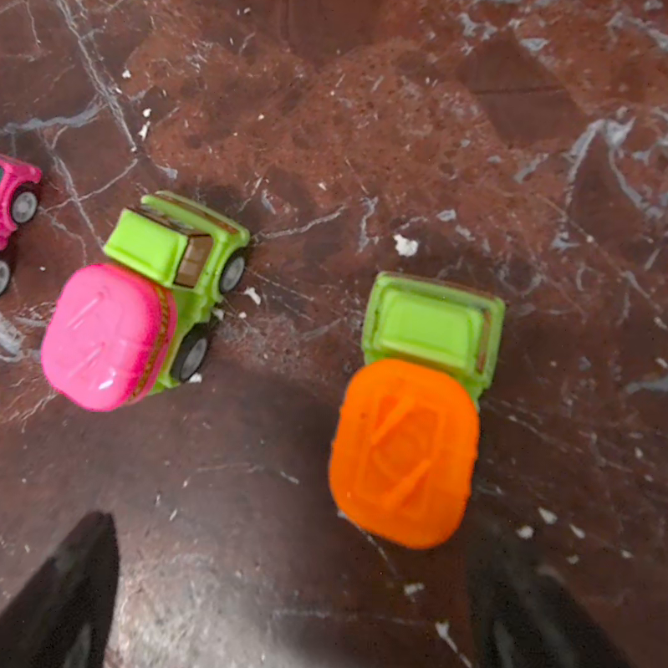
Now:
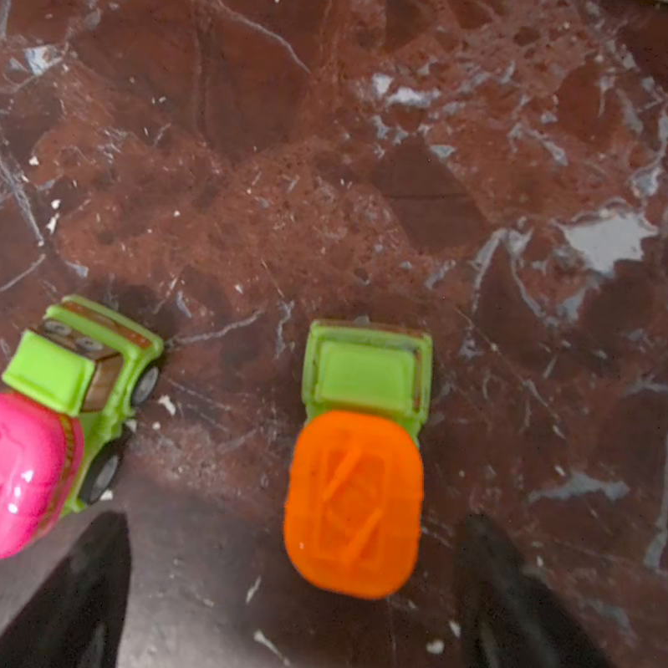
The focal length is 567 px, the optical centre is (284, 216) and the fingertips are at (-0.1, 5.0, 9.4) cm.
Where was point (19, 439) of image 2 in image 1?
[120, 300]
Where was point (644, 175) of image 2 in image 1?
out of view
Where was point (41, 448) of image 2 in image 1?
[139, 310]
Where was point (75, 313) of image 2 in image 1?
[167, 202]
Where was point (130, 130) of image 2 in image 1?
[216, 40]
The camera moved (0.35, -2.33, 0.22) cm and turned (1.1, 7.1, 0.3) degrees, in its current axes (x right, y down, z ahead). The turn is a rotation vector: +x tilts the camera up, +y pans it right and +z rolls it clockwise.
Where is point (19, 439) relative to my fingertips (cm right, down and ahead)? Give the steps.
In image 1: (120, 300)
Lens distortion: small
Corrected for the turn = (120, 300) rotated by (-1.1, -7.1, -0.3) degrees = (40, 316)
Shift in y = 316 − 439 = -123 px
Pixels from centre = 316 − 216 = 100 px
Depth = (focal length × move down − pixels from centre × move ahead) / shift = (567 × (-2.33) − 100 × 0.22) / (-123) = (-1321.11 − 22) / (-123) = -1343.11 / (-123) = 10.9 cm
Right of the camera ≈ -5.1 cm
Down from the camera ≈ 4.0 cm
From the fingertips = (right, down, depth) − fingertips = (-5.1, 4.0, 10.9) − (-0.1, 5.0, 9.4) = (-5.0, -1.0, 1.5) cm
Is that point where the fingertips would close? no
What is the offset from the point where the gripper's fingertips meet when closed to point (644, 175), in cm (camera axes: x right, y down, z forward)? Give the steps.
In image 1: out of view, so can't triangulate
Depth by eye ≈ 14.8 cm
Right of the camera = (x − centre x) × depth / focal length = (644 − 284) × 14.8 / 567 = 9.4 cm
Down from the camera = (y − centre y) × depth / focal length = (175 − 216) × 14.8 / 567 = -1.1 cm
From the fingertips = (right, down, depth) − fingertips = (9.4, -1.1, 14.8) − (-0.1, 5.0, 9.4) = (9.5, -6.1, 5.4) cm
Is that point where the fingertips would close? no
